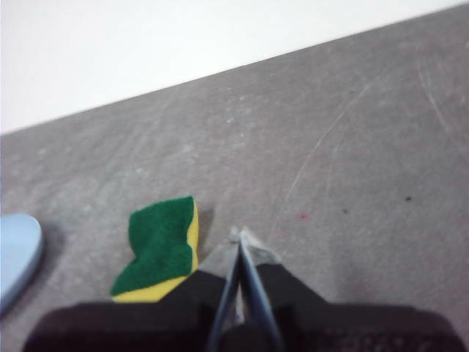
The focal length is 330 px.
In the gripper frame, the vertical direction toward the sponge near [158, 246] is down.
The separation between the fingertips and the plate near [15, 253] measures 37 centimetres.
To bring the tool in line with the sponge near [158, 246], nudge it left.
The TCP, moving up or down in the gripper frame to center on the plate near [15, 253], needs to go 15 centimetres down.
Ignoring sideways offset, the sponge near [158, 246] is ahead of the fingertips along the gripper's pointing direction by 13 centimetres.
